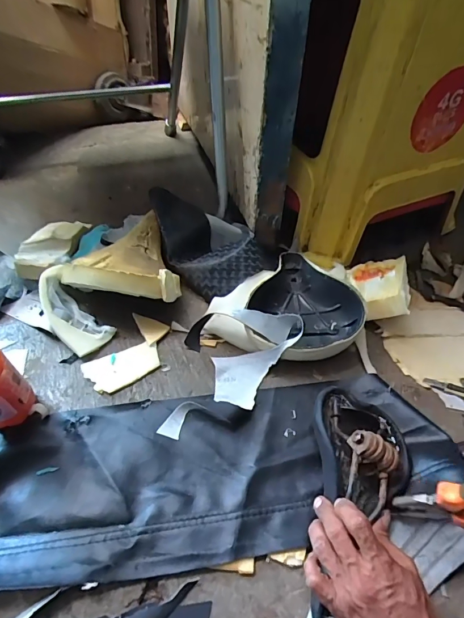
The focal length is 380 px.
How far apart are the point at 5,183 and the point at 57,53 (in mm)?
317

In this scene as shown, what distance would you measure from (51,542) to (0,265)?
43.1 cm

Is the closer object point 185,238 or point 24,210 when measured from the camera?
point 185,238

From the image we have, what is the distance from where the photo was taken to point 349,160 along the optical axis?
579 mm

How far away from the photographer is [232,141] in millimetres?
671

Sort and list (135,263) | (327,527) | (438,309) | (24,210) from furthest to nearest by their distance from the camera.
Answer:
(24,210) > (438,309) > (135,263) > (327,527)

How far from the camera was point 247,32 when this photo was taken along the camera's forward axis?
510 millimetres

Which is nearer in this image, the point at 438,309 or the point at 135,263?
the point at 135,263

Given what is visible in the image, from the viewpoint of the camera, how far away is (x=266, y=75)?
49.5 centimetres

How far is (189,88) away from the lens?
2.843 ft

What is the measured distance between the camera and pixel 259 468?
0.494 m

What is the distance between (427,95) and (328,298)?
0.315 m

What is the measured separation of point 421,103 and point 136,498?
64.4 cm

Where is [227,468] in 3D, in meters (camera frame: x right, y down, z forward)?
(-0.006, 0.203, 0.491)

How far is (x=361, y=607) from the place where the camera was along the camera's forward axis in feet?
1.187

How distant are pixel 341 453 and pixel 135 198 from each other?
0.643 metres

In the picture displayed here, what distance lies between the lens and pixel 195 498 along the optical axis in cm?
46.4

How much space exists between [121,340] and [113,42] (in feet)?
2.834

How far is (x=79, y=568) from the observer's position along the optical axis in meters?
0.399

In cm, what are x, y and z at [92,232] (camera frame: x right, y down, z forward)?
(-25.7, -14.0, 70.5)

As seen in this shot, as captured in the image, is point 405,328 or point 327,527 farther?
point 405,328

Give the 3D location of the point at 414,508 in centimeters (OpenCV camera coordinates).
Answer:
(20.0, 21.9, 42.0)

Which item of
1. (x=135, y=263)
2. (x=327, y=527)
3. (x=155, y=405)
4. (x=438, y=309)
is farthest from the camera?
(x=438, y=309)
